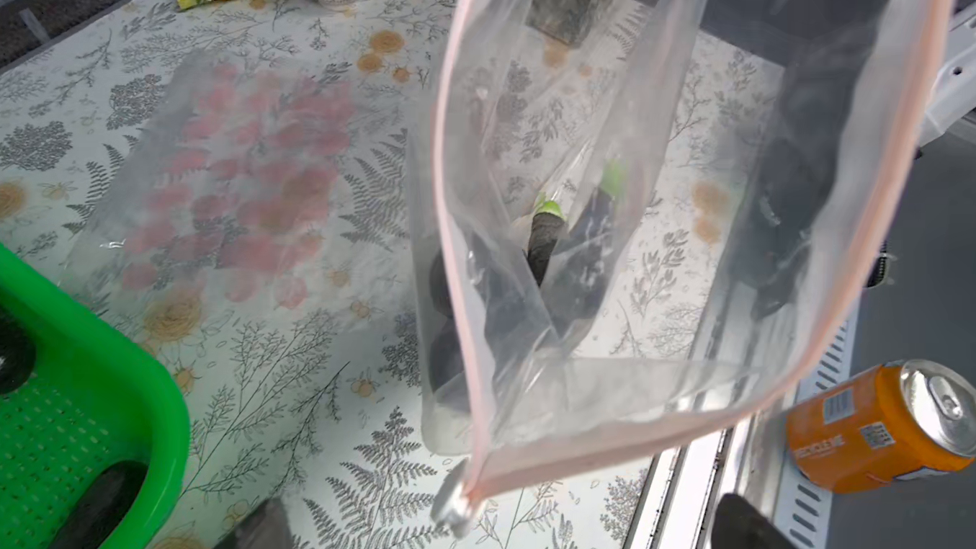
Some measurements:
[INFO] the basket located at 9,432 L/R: left
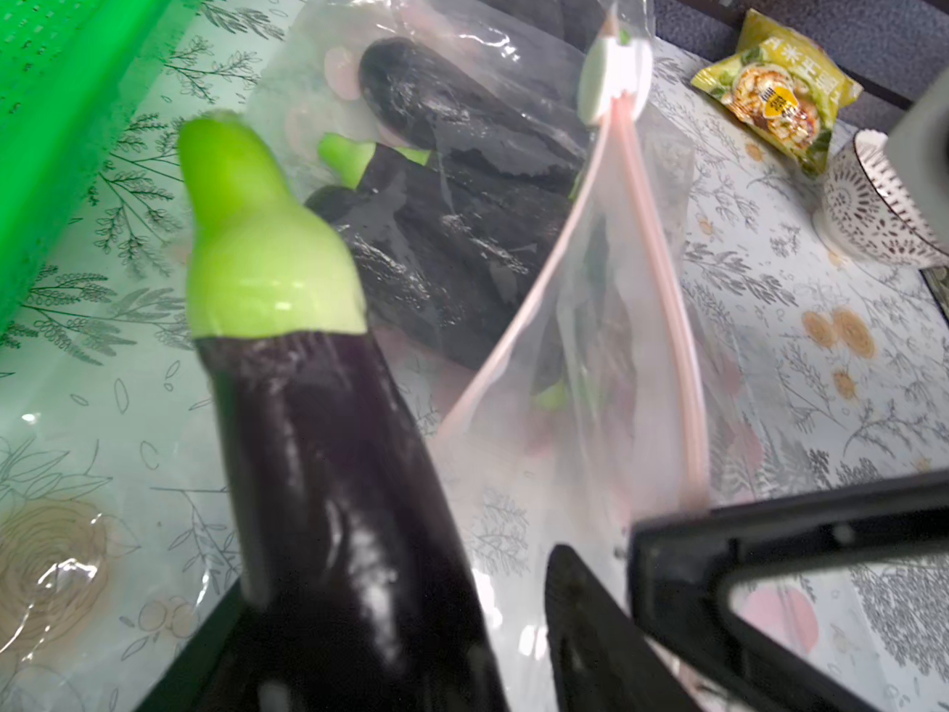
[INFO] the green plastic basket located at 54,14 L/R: left
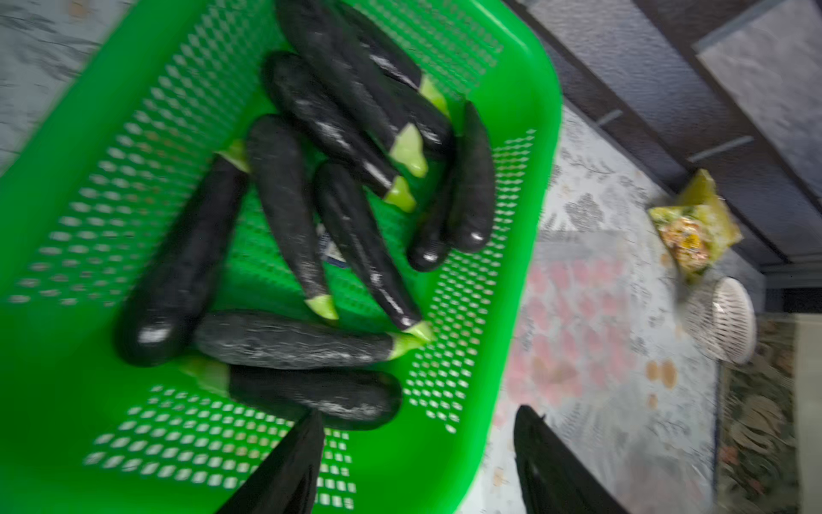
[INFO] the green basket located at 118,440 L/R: left
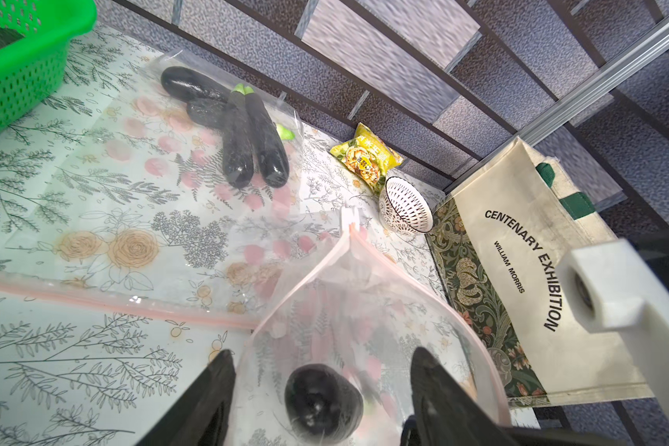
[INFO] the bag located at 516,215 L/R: right
